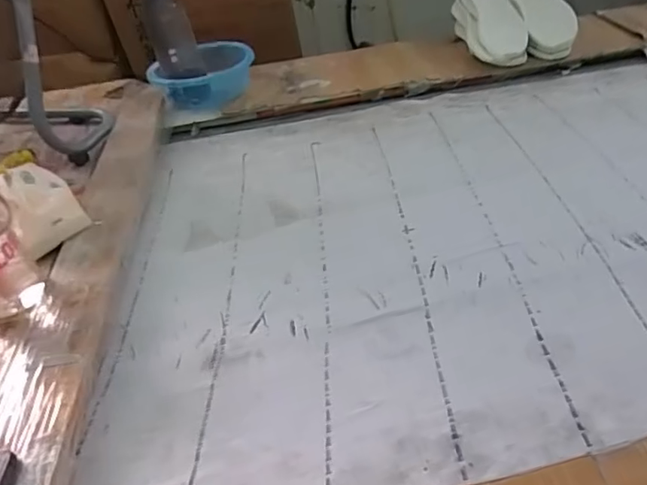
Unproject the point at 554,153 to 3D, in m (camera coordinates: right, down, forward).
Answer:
(0.398, -0.153, 0.872)

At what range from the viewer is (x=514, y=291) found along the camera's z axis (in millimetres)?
646

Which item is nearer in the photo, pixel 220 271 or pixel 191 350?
pixel 191 350

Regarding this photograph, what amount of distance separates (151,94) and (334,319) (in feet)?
2.723

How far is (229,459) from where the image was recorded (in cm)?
54.5

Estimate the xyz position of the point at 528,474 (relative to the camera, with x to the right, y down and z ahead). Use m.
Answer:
(0.174, 0.196, 0.431)

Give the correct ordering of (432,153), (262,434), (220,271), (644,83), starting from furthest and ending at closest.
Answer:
(644,83), (432,153), (220,271), (262,434)

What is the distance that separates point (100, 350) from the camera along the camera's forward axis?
26.34 inches

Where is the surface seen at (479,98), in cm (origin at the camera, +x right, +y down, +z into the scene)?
(33.3, -30.6, 109.5)

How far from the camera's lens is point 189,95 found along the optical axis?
115.0 centimetres

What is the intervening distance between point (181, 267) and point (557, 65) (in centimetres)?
91.3

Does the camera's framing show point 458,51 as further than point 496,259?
Yes

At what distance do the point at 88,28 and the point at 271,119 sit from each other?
127.0 centimetres

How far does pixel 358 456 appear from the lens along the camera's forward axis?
20.42 inches

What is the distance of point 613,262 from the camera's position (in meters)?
0.663

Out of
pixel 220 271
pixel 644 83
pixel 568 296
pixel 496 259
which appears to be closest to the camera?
pixel 568 296

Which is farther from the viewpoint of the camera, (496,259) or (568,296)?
(496,259)

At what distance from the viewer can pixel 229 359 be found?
0.651 metres

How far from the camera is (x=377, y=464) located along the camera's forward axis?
509 mm

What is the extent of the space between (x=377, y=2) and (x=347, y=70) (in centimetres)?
128.6

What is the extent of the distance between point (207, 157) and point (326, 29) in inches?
63.78

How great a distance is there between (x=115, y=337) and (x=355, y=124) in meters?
0.594

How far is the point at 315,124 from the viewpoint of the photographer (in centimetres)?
108.3
